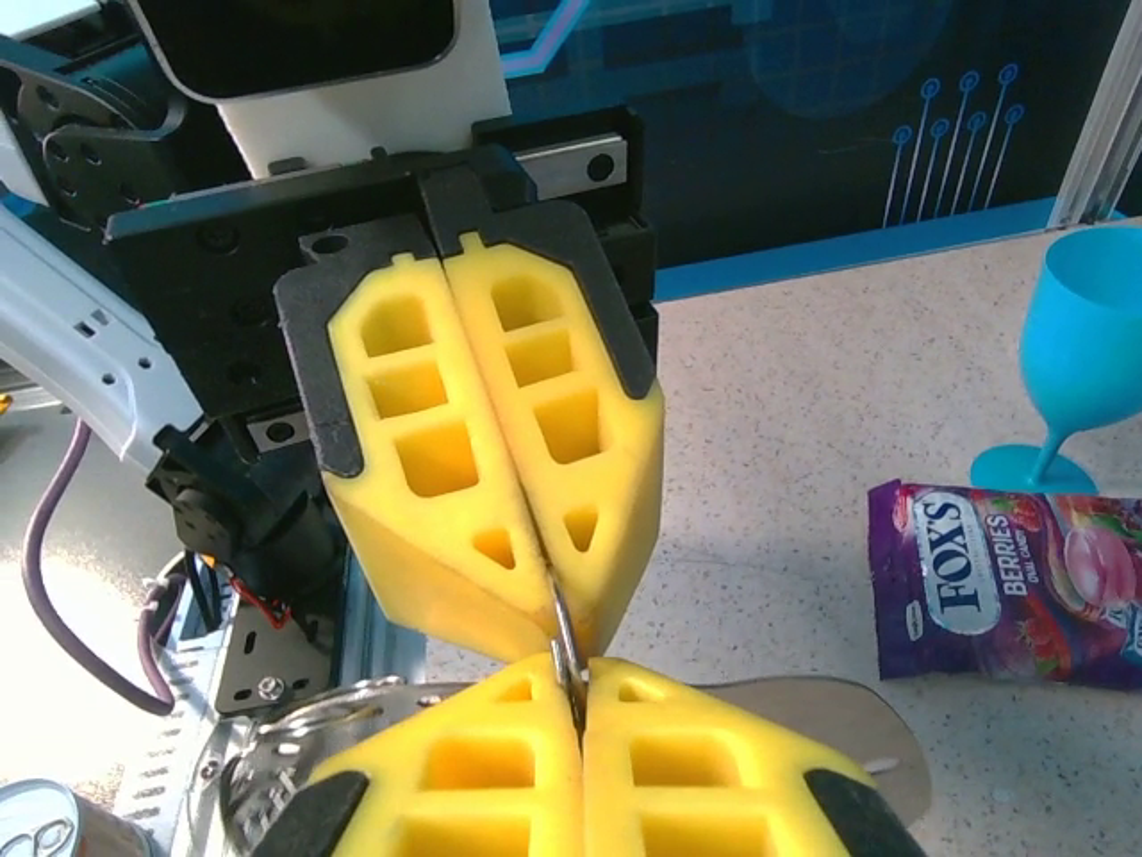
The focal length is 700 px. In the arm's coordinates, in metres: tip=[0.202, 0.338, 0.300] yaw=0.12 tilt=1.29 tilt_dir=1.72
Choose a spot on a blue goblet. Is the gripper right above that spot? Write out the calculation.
Blue goblet: at (1080, 347)
Going straight down, the gripper lands at: (584, 695)
Error right in the image ~ 0.237 m
Error up in the image ~ 0.240 m
Image right, in the arm's axes = (cos(yaw), sin(yaw)) = (cos(0.12), sin(0.12)) = (0.993, 0.120)
Image up, in the arm's axes = (-sin(yaw), cos(yaw)) = (-0.120, 0.993)
Move = error right * image right + error up * image up = 0.237 * (0.993, 0.120) + 0.240 * (-0.120, 0.993) = (0.207, 0.267) m
New position = tip + move = (0.202, 0.338) + (0.207, 0.267) = (0.409, 0.605) m
Distance to move = sqrt(0.207**2 + 0.267**2) = 0.338 m
Lined up (within 0.02 m)? 0.338 >= 0.02, so no
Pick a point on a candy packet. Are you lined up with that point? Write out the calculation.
Candy packet: at (1001, 584)
Going straight down, the gripper lands at: (584, 695)
Error right in the image ~ 0.207 m
Error up in the image ~ 0.179 m
Image right, in the arm's axes = (cos(yaw), sin(yaw)) = (cos(0.12), sin(0.12)) = (0.993, 0.120)
Image up, in the arm's axes = (-sin(yaw), cos(yaw)) = (-0.120, 0.993)
Move = error right * image right + error up * image up = 0.207 * (0.993, 0.120) + 0.179 * (-0.120, 0.993) = (0.184, 0.203) m
New position = tip + move = (0.202, 0.338) + (0.184, 0.203) = (0.386, 0.541) m
Distance to move = sqrt(0.184**2 + 0.203**2) = 0.274 m
Lined up (within 0.02 m)? 0.274 >= 0.02, so no
